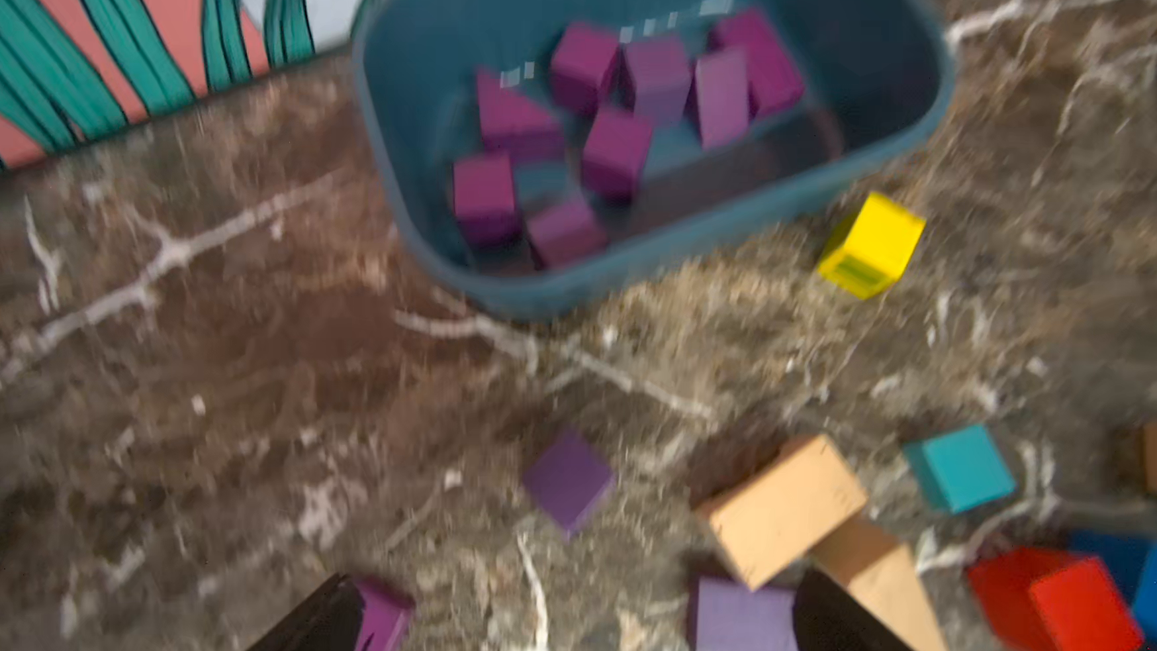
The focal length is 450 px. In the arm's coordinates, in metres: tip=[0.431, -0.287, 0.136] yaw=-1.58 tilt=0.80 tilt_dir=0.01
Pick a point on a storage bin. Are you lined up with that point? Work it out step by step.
Storage bin: pixel (568, 286)
Spot straight below the gripper: (579, 545)
Gap right in the picture ≈ -0.003 m
Gap up in the picture ≈ 0.090 m
Picture right, in the arm's axes = (cos(yaw), sin(yaw)) = (cos(-1.58), sin(-1.58)) = (-0.009, -1.000)
Picture up, in the arm's axes = (-sin(yaw), cos(yaw)) = (1.000, -0.009)
Move = gap right × picture right + gap up × picture up = -0.003 × (-0.009, -1.000) + 0.090 × (1.000, -0.009) = (0.090, 0.002) m
New position = tip + move = (0.431, -0.287) + (0.090, 0.002) = (0.521, -0.285) m
Length of the move = √(0.090² + 0.002²) = 0.090 m
Lined up (within 0.02 m)? 0.090 ≥ 0.02, so no
